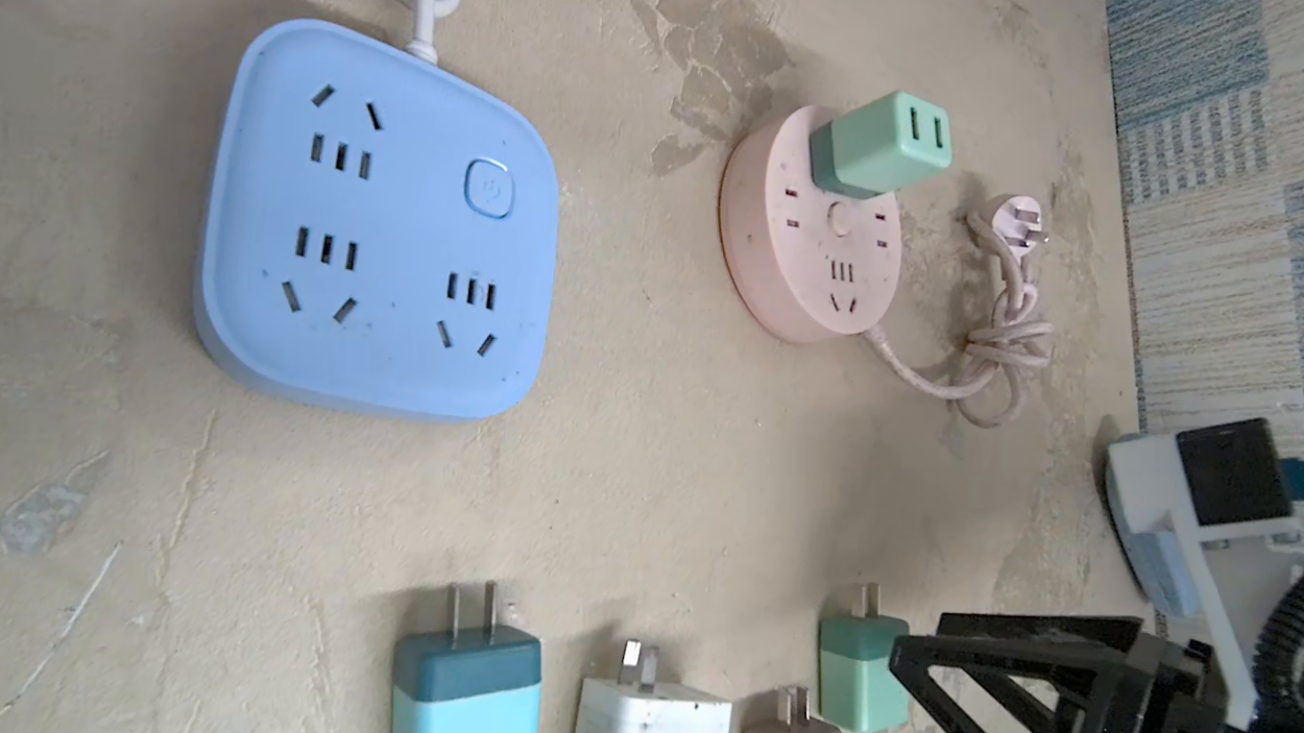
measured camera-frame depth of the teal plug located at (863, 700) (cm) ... 33
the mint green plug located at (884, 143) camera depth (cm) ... 31
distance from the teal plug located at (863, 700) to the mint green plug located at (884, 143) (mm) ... 237
